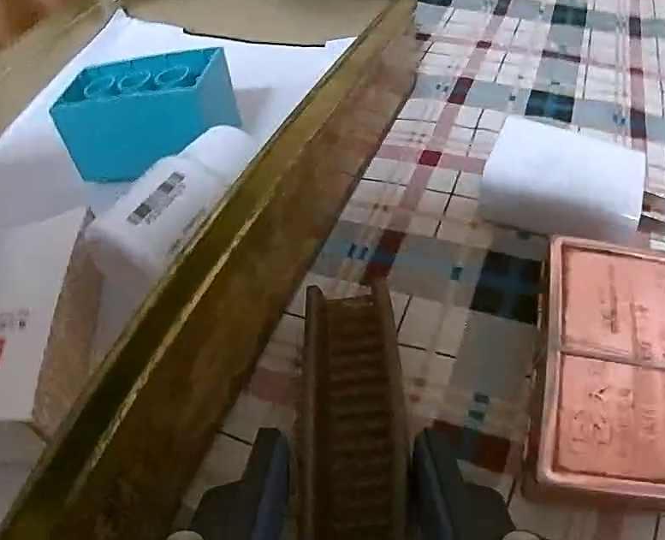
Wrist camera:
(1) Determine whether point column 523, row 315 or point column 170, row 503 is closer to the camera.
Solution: point column 170, row 503
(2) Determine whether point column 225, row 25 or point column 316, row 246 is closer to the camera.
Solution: point column 316, row 246
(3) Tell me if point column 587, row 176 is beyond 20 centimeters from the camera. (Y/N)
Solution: N
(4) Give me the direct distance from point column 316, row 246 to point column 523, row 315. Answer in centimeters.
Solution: 6.9 centimeters
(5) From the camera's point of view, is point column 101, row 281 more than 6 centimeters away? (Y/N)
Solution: Y
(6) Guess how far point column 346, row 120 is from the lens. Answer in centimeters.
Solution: 16.6 centimeters
